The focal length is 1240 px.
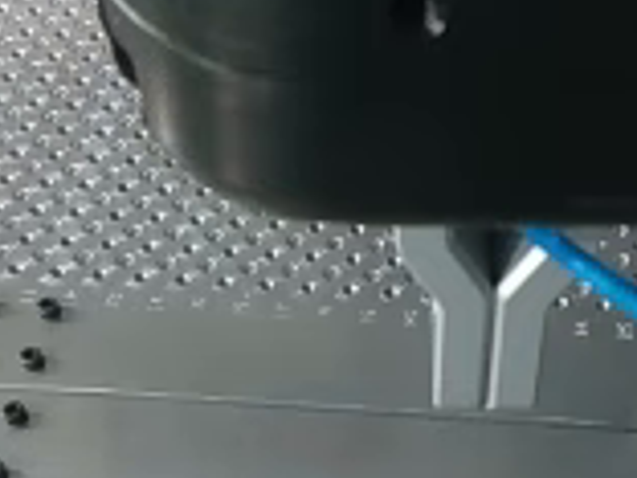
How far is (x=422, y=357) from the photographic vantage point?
1.828 ft

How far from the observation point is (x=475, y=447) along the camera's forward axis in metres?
0.52

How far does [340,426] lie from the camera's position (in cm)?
53.2

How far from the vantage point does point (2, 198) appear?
2.086ft

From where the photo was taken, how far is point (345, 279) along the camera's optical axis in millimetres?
591

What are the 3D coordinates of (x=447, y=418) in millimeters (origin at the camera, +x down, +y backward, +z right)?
(78, -534, 56)

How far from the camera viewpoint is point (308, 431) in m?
0.53

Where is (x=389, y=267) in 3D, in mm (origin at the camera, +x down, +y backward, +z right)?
(14, -598, 35)

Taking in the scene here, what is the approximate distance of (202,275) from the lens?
1.957 ft

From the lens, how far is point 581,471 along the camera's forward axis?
1.681ft

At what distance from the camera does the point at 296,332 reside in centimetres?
56.9

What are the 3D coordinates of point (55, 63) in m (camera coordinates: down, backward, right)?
(-0.097, -0.710, -0.146)
